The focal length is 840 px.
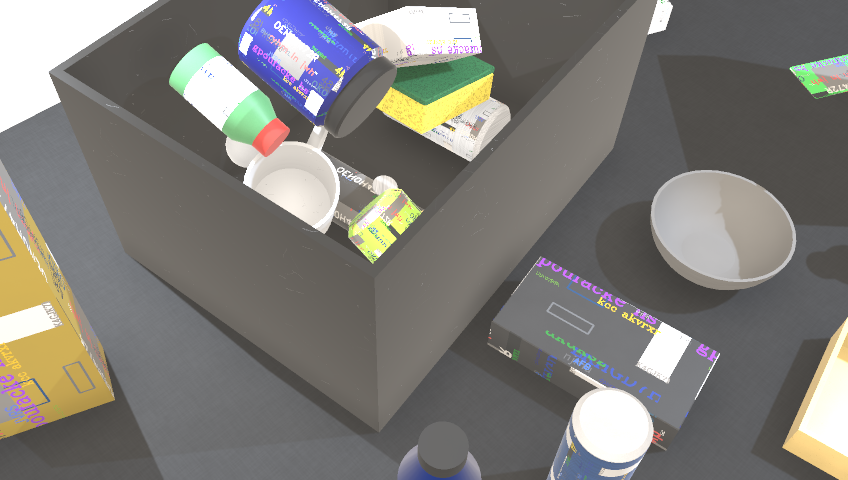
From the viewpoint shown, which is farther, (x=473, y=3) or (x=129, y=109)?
(x=473, y=3)

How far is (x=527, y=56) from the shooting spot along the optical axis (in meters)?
0.859

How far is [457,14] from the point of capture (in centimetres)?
73.6

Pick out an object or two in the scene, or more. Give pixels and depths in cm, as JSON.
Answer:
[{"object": "box", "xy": [601, 345], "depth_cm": 69.0}, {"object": "sponge", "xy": [437, 92], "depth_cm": 74.5}]

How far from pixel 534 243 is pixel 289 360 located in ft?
0.852

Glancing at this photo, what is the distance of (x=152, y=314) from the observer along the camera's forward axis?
29.16 inches

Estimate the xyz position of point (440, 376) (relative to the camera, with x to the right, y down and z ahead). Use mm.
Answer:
(14, 116, 712)

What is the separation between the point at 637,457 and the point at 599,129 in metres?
0.353

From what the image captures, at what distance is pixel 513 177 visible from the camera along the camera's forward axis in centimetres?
63.8

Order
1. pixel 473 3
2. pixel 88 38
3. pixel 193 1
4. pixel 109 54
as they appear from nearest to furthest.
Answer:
pixel 109 54
pixel 193 1
pixel 473 3
pixel 88 38

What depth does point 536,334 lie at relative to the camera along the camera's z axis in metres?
0.694

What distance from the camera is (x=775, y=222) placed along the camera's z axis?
2.564 feet

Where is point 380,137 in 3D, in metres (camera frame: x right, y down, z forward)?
(-0.046, -0.107, 0.876)

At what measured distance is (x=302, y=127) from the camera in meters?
0.882

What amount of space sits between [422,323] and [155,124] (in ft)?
0.963

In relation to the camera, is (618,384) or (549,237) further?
(549,237)

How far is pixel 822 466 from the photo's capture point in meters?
0.668

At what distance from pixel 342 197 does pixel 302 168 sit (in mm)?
44
